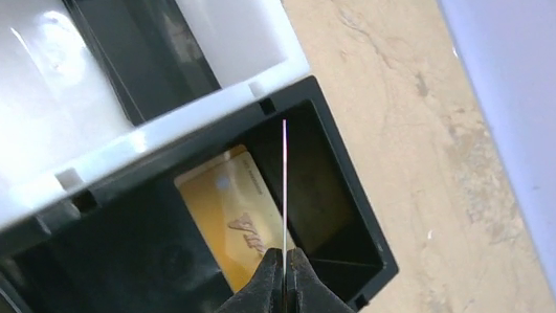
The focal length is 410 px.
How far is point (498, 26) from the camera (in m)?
0.394
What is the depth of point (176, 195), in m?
0.243
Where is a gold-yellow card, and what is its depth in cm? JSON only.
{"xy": [225, 194], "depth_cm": 26.0}
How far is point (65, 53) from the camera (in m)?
0.214
